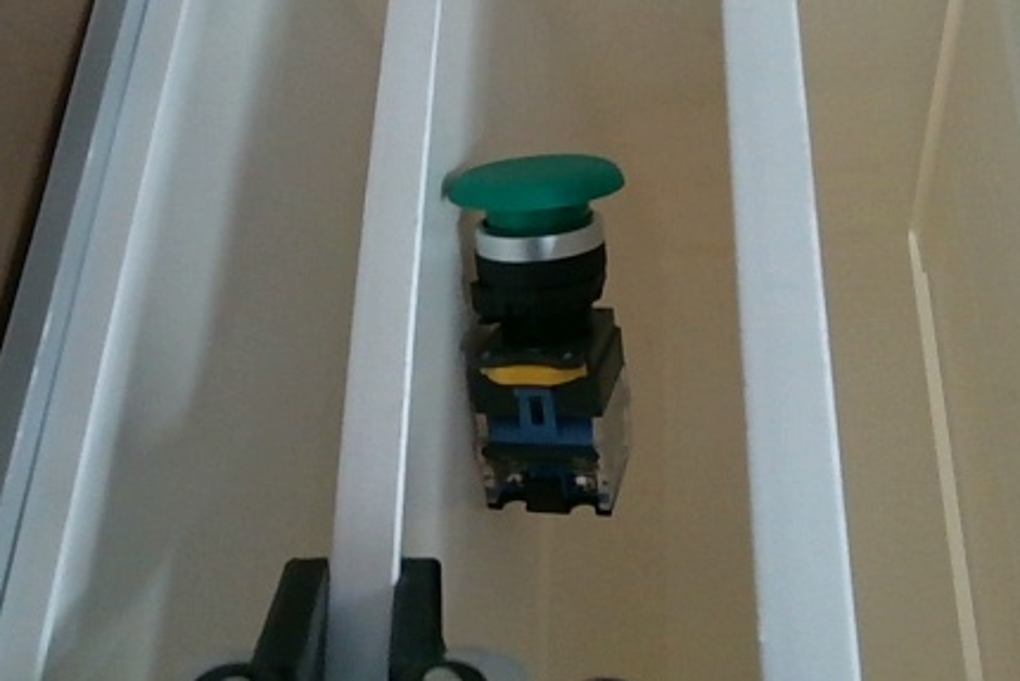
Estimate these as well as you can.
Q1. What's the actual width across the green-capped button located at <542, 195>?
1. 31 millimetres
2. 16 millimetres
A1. 2

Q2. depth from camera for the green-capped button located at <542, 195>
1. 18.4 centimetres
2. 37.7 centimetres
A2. 1

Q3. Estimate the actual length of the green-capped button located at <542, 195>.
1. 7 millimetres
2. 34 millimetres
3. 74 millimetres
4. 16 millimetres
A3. 2

